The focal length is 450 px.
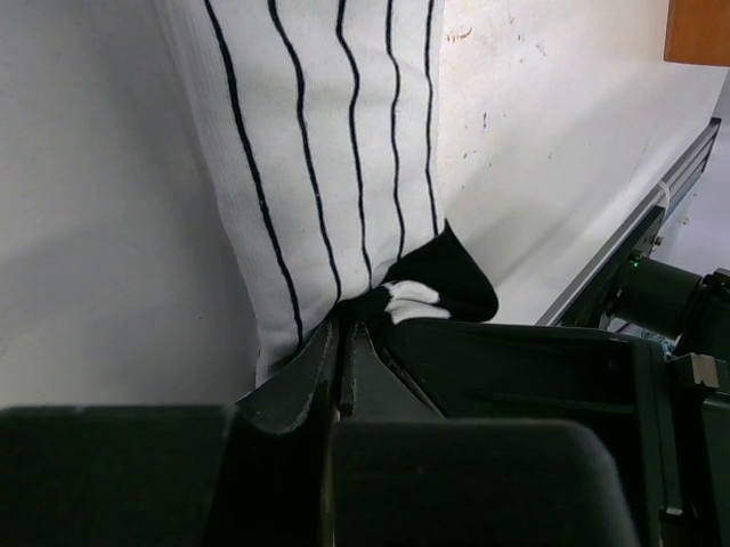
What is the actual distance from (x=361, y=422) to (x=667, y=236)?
746 millimetres

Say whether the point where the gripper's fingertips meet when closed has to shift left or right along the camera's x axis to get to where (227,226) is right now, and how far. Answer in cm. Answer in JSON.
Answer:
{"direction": "left", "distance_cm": 2.7}

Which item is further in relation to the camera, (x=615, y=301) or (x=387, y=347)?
(x=615, y=301)

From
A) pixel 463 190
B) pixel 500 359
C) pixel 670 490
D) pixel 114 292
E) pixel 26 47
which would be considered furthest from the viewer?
pixel 463 190

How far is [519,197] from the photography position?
22.7cm

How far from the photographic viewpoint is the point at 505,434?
0.03 m

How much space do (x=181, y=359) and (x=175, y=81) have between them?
2.71 inches

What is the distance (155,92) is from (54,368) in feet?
0.20

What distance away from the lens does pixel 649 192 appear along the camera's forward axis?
430 mm

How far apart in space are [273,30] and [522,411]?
126mm

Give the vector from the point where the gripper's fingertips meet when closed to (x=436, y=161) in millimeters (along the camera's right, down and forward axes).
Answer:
(31, -57, 2)

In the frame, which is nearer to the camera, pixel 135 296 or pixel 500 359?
pixel 135 296

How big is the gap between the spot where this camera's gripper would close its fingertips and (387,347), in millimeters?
15

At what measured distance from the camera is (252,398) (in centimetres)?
8.3

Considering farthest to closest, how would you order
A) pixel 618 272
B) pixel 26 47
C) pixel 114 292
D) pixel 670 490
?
pixel 618 272 > pixel 670 490 > pixel 114 292 > pixel 26 47

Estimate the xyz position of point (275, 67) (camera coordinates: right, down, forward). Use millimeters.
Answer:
(-20, -47, 100)

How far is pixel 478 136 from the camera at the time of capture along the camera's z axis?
17.8 centimetres

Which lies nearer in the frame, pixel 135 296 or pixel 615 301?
pixel 135 296

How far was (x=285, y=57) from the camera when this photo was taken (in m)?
0.10

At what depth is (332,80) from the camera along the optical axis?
0.11 m

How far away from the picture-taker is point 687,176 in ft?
1.68

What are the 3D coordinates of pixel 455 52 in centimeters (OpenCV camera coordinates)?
(3.1, -7.5, 14.9)

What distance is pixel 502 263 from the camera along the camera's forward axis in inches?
9.58

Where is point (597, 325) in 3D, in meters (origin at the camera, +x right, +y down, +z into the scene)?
(0.218, 0.046, 0.413)

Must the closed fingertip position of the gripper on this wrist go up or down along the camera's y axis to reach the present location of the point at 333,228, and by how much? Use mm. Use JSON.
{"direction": "up", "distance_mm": 32}

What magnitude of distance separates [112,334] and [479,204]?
154mm

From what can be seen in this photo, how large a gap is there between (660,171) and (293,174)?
44.7 centimetres
